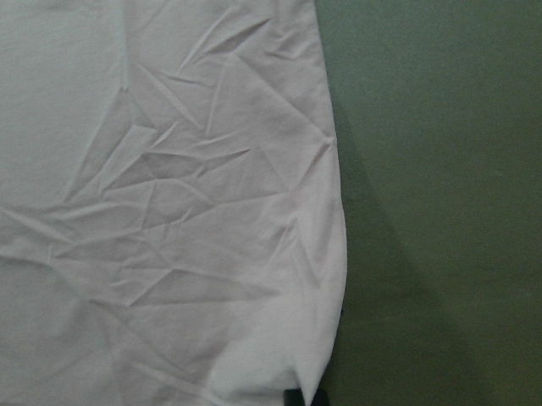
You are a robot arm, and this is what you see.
<question>Measure how far pixel 396,112 and pixel 190,48 are from each other. Answer in cm.</question>
<answer>That's roughly 11.9 centimeters.</answer>
<question>What's the z-distance of pixel 343,221 from the camera in cm?</question>
<answer>About 20.2 centimeters.</answer>
<question>Tell me which of pixel 473,285 and pixel 43,163 sits nearer to the lens.</question>
<answer>Looks like pixel 473,285.</answer>
<question>Tell me how far into the scene pixel 396,112 sits, measured from the camera. Answer in cm.</question>
<answer>About 20.6 centimeters from the camera.</answer>
<question>Quick one: depth of pixel 72,123 in cm?</question>
<answer>Around 22.5 centimeters.</answer>
<question>Along the viewing direction, how far away is pixel 190,48 in cm?</question>
<answer>Around 22.1 centimeters.</answer>
<question>How far is pixel 436,326 from where the picture was taken in cm?</question>
<answer>The depth is 19.4 centimeters.</answer>
